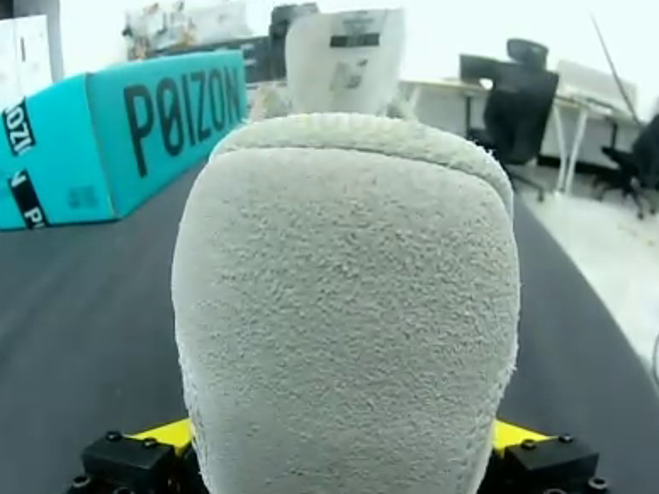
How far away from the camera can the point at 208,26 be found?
8.049ft

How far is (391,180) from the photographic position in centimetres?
5.6

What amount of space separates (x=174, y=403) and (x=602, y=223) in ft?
8.903

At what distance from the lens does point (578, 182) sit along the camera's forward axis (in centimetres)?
267.6

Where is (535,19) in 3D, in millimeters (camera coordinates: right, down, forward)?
(1765, -2083, 2315)

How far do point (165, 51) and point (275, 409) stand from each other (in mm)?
3544

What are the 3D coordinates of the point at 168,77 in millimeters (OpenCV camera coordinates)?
(-198, -214, 378)

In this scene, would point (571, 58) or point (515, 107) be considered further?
point (571, 58)

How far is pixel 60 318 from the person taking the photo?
0.630 ft

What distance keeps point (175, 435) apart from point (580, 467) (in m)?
0.104

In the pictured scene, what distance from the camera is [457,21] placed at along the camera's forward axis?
8.004ft

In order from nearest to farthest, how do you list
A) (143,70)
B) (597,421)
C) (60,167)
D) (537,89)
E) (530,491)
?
(530,491), (597,421), (60,167), (143,70), (537,89)

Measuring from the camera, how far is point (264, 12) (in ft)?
8.191

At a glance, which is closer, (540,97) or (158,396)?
(158,396)

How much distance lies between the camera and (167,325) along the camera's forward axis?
18.7 cm

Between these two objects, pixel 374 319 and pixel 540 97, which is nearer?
pixel 374 319

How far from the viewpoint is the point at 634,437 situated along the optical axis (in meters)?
0.102

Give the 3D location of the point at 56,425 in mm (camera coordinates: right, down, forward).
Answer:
(-136, 82, 122)

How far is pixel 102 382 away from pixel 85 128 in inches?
9.83

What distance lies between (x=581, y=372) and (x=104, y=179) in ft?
1.331

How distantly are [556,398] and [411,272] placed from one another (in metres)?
0.134

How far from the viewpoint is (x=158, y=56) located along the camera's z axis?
107.98 inches

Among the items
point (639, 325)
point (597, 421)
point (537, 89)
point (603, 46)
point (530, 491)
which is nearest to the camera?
point (530, 491)
